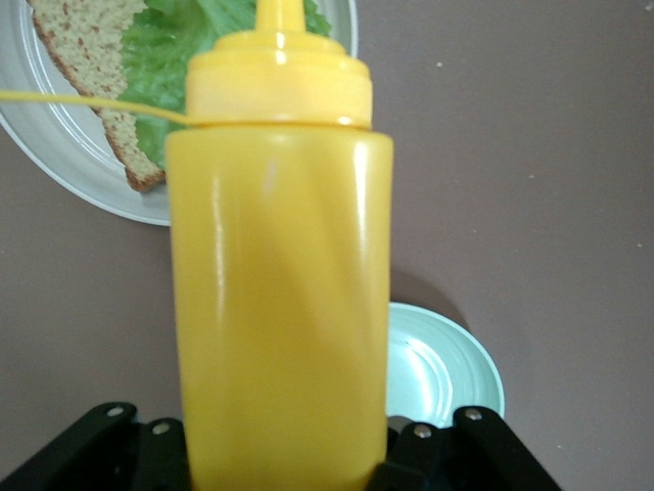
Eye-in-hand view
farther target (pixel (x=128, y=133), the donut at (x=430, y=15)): Not visible
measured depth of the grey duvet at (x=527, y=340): Grey duvet not found
